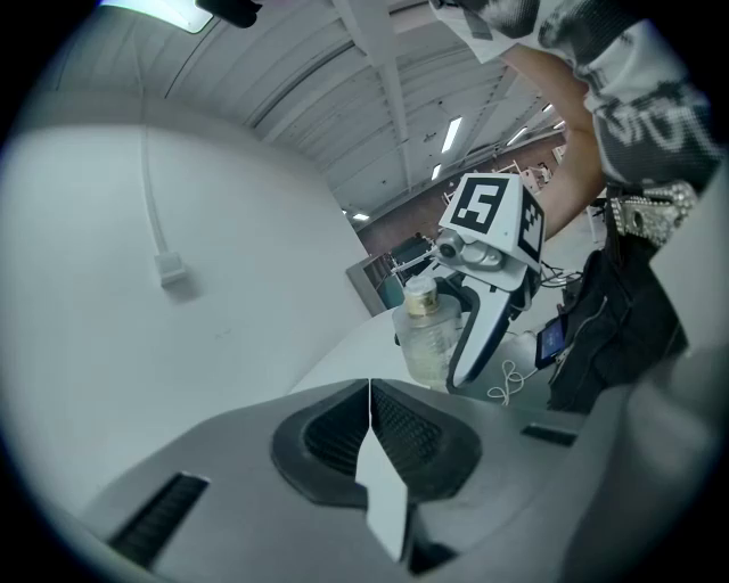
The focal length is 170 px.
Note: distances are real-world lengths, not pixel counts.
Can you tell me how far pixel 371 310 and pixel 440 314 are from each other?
1.32 metres

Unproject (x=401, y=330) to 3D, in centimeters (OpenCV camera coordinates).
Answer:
(3.2, 3.5, 15.0)

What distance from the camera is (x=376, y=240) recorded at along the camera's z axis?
5.03 meters

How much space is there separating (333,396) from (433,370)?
10.4cm

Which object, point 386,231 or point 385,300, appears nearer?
point 385,300

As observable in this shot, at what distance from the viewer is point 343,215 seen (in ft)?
6.59

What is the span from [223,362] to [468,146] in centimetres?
558.9

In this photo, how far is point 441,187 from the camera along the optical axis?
4412 mm

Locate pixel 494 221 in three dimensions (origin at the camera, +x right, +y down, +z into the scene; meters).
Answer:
(0.101, -0.055, 0.110)

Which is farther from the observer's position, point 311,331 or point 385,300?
point 385,300

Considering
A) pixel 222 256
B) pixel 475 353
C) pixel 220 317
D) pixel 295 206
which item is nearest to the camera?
pixel 475 353

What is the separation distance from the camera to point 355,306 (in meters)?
1.31

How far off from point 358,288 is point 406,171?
12.017 feet

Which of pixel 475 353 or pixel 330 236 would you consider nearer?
pixel 475 353

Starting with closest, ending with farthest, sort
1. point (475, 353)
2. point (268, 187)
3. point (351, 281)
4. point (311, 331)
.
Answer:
point (475, 353), point (311, 331), point (268, 187), point (351, 281)

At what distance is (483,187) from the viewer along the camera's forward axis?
0.395ft

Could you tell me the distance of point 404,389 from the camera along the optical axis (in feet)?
0.29

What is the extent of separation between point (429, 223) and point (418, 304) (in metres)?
5.19

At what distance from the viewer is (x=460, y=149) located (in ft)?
10.53

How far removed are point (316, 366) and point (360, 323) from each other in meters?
0.59

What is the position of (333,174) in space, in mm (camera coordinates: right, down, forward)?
(-538, -1963, 2538)

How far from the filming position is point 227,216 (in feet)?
2.03

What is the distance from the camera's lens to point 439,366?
0.14 m
